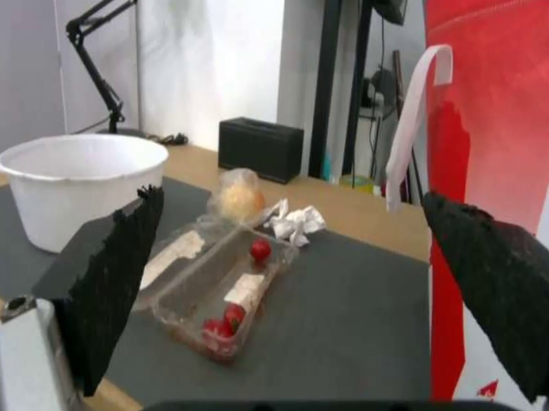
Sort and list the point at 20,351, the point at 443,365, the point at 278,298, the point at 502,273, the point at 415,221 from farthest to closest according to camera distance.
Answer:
the point at 415,221, the point at 278,298, the point at 443,365, the point at 502,273, the point at 20,351

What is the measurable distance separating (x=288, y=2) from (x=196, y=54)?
31.9 cm

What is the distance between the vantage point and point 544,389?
76mm

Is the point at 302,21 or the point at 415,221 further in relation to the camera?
the point at 302,21

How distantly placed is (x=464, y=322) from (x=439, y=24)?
167mm

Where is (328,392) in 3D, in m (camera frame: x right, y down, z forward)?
(0.056, 0.146, 0.326)

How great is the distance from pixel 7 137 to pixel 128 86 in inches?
16.71

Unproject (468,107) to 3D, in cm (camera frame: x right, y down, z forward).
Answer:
(13.3, -5.1, 21.5)

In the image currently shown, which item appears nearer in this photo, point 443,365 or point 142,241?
point 142,241

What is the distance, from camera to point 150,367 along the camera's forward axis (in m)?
0.326

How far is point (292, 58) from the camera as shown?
3.040 feet

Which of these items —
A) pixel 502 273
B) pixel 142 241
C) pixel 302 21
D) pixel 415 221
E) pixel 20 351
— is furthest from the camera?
pixel 302 21

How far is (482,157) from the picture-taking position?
20.9 centimetres

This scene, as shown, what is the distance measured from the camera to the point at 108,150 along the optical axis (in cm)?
57.9

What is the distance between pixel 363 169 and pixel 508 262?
6.762 ft

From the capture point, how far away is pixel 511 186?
0.195m

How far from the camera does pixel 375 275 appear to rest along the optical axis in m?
0.516

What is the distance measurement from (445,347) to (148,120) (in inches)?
43.90

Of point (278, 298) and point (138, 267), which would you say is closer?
point (138, 267)

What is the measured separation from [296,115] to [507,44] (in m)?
0.862

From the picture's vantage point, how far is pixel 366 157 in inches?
80.25

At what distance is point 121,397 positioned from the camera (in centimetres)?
29.5

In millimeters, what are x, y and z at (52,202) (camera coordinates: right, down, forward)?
(-292, -3, 400)
